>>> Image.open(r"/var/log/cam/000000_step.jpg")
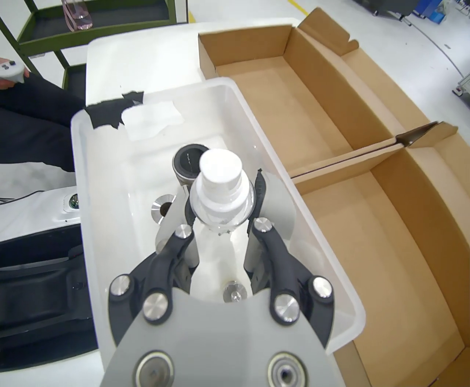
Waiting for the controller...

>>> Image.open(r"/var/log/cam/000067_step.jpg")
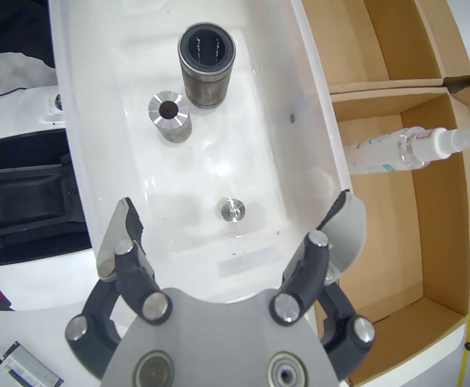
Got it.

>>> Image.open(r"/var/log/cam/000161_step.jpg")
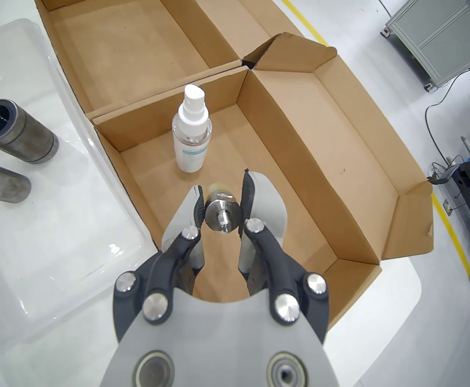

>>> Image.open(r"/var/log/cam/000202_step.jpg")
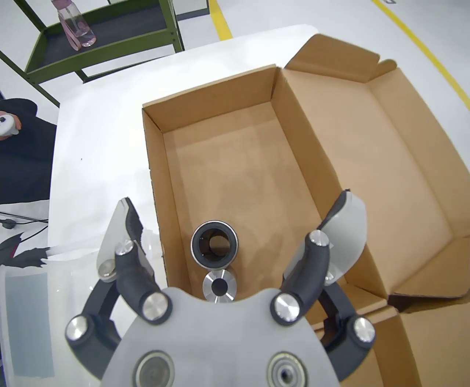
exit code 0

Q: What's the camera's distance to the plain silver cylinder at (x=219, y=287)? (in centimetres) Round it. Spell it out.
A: nineteen centimetres
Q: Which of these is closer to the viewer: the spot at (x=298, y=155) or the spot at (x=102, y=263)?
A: the spot at (x=102, y=263)
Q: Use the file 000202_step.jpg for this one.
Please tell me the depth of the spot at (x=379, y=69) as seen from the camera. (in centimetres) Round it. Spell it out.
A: twenty-eight centimetres
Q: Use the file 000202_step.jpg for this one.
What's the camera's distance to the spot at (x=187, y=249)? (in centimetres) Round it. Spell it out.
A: twenty-five centimetres
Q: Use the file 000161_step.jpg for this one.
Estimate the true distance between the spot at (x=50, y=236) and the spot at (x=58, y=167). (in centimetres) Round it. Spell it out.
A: nine centimetres
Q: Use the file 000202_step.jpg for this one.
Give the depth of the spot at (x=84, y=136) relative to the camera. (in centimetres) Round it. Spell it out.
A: thirty-three centimetres
